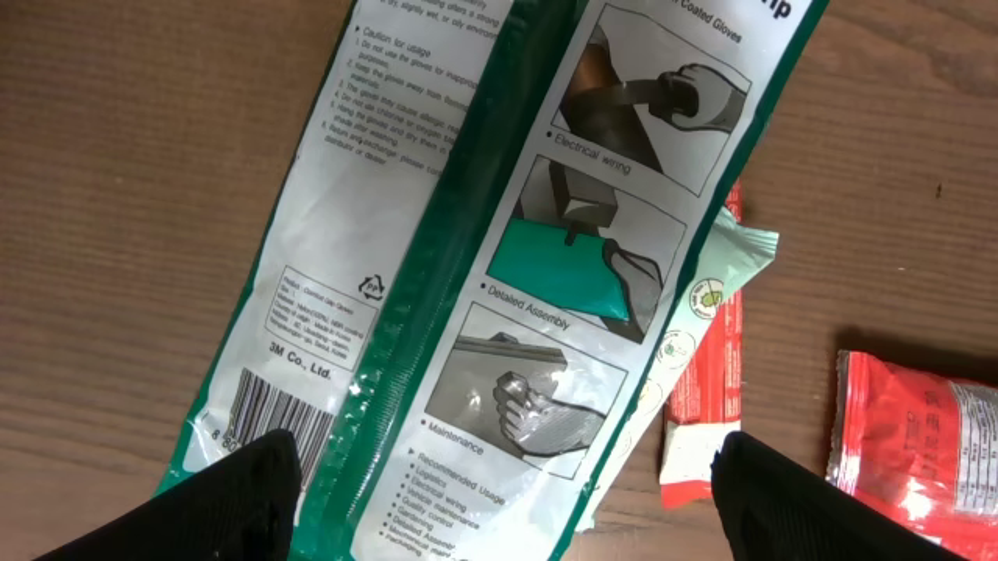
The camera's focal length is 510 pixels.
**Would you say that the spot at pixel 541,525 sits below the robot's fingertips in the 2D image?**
yes

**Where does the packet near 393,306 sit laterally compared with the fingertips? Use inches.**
1.3in to the left

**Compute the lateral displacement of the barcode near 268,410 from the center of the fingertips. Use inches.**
3.0in to the left

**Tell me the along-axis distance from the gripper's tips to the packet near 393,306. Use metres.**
0.066m

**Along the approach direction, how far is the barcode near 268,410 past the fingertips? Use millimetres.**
59mm

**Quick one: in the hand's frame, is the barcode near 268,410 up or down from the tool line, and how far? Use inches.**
1.5in down

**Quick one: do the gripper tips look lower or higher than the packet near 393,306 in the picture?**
lower

